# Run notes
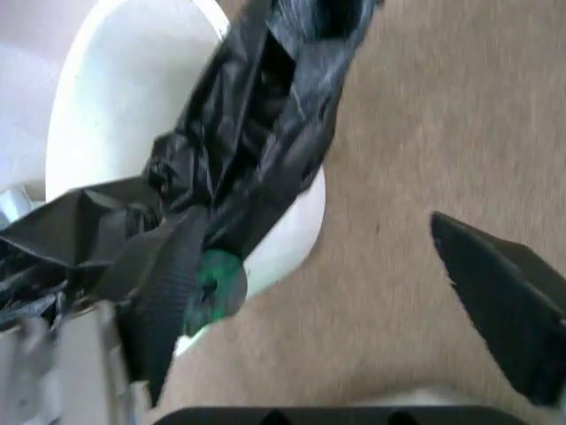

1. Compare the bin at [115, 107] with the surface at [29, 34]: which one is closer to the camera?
bin at [115, 107]
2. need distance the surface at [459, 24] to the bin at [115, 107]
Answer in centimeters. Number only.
45.1
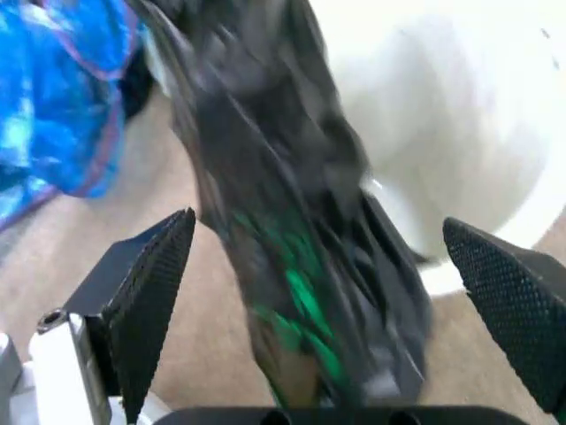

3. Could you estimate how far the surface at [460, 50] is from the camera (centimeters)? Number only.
27.0
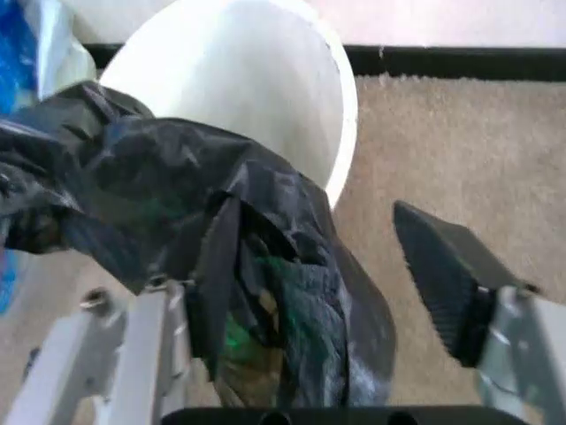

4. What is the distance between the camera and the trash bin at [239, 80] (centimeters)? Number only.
38.3
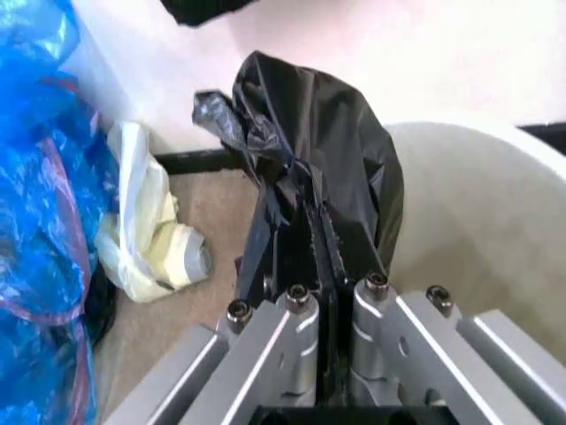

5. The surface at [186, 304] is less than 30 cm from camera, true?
no
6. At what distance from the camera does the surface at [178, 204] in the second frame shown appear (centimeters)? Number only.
54.7
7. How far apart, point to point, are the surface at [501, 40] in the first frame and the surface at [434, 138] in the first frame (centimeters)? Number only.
11.6
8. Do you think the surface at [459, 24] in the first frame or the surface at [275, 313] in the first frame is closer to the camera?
surface at [459, 24] in the first frame
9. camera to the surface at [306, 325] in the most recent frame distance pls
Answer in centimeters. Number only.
8.5
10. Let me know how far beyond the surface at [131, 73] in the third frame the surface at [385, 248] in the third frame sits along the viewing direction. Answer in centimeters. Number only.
15.6
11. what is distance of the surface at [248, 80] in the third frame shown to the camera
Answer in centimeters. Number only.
38.3
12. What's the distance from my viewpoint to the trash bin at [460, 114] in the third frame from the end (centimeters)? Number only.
29.1
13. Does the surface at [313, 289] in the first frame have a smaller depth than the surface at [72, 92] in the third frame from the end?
yes
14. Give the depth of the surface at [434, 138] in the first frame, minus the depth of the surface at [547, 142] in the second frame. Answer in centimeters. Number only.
20.4
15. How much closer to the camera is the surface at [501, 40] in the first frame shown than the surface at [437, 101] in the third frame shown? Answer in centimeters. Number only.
19.1
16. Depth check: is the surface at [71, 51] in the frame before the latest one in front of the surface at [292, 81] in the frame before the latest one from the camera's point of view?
no
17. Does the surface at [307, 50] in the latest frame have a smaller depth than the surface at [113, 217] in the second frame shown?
yes
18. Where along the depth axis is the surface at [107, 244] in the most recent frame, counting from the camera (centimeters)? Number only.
55.4
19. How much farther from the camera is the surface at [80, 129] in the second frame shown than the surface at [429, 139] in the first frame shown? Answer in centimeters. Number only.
16.9
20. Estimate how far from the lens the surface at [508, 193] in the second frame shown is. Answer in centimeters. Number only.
21.1
